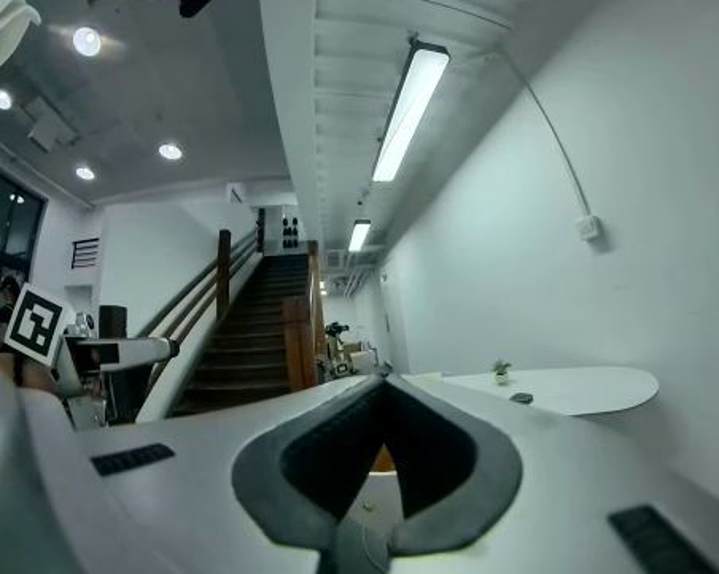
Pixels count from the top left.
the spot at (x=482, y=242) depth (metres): 1.576
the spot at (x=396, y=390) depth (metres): 0.099
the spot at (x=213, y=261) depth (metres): 3.313
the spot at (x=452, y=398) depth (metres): 0.082
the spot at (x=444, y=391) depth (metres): 0.089
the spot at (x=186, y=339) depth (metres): 2.430
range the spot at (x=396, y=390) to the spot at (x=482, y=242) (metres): 1.755
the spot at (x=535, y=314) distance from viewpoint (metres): 1.156
